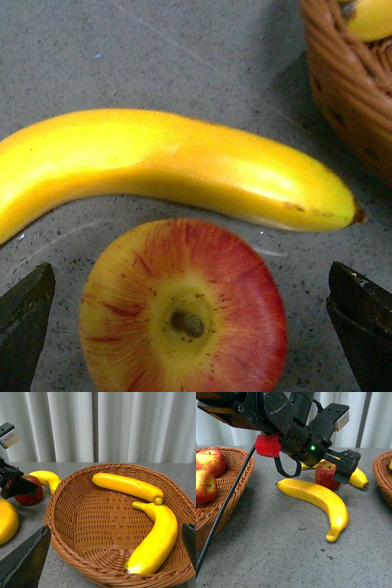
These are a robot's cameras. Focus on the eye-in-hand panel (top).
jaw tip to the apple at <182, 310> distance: 0.6in
